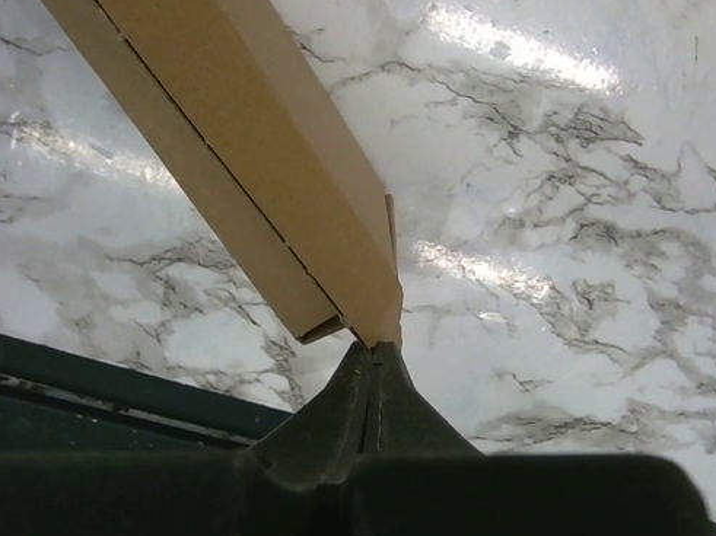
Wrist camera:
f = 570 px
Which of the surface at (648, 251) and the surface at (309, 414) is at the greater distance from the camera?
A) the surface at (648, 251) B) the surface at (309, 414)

A

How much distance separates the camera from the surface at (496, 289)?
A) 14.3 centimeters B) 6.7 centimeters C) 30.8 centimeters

C

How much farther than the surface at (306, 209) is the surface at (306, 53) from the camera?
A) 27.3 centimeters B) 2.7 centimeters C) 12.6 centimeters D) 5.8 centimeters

C

